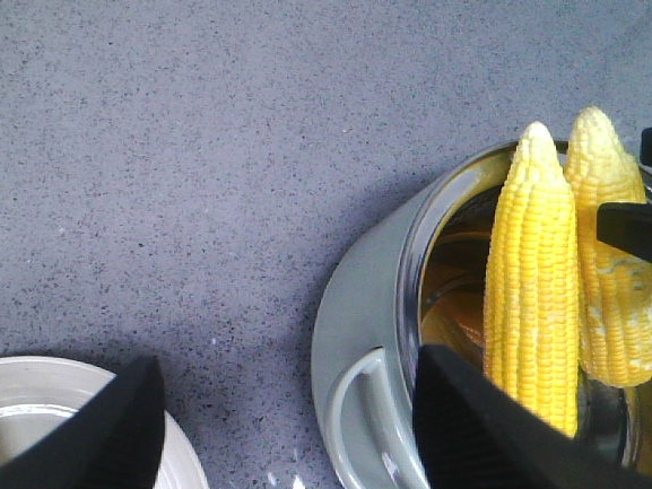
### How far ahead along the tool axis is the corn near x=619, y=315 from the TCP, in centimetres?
Roughly 18.0 centimetres ahead of the tips.

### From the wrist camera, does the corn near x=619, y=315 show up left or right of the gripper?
Right, no doubt.

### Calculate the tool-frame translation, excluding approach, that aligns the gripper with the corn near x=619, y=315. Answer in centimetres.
Move 19.3 centimetres right and 8.2 centimetres down.

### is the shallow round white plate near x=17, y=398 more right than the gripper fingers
nope

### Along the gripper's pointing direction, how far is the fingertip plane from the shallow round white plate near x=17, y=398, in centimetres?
The shallow round white plate near x=17, y=398: 15.1 centimetres.

